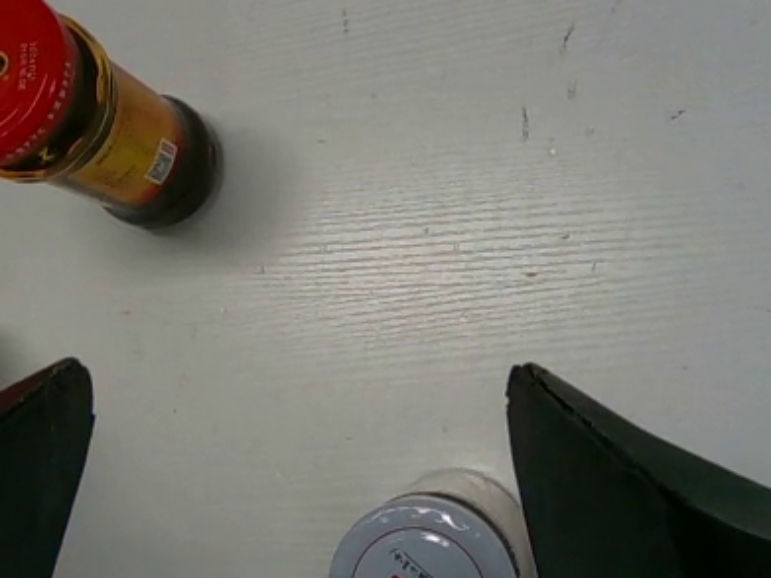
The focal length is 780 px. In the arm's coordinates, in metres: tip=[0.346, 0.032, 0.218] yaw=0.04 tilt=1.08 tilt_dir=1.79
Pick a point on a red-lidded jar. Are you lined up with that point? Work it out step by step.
Red-lidded jar: pixel (18, 93)
Spot straight below the gripper: (458, 401)
Offset right in the image ≈ -0.129 m
Offset up in the image ≈ 0.102 m
Image right, in the arm's axes = (cos(yaw), sin(yaw)) = (cos(0.04), sin(0.04)) = (0.999, 0.040)
Image up, in the arm's axes = (-sin(yaw), cos(yaw)) = (-0.040, 0.999)
Move = offset right * image right + offset up * image up = -0.129 * (0.999, 0.040) + 0.102 * (-0.040, 0.999) = (-0.133, 0.097) m
Goal = tip + move = (0.346, 0.032) + (-0.133, 0.097) = (0.213, 0.129) m
Length of the move = sqrt((-0.133)^2 + 0.097^2) = 0.165 m
Lined up (within 0.02 m)? 0.165 >= 0.02, so no
